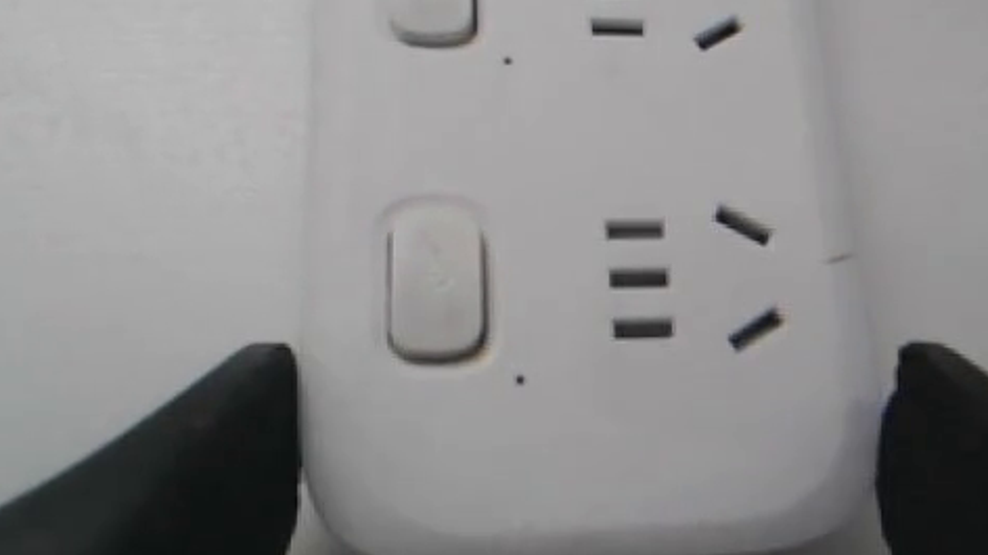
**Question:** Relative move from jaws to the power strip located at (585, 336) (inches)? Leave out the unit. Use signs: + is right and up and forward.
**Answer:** [-0.1, +0.5, +0.3]

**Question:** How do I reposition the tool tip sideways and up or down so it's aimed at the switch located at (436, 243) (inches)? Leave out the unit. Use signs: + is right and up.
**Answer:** [-0.8, +0.9]

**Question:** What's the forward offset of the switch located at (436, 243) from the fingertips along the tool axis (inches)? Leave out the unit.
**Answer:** 0.5

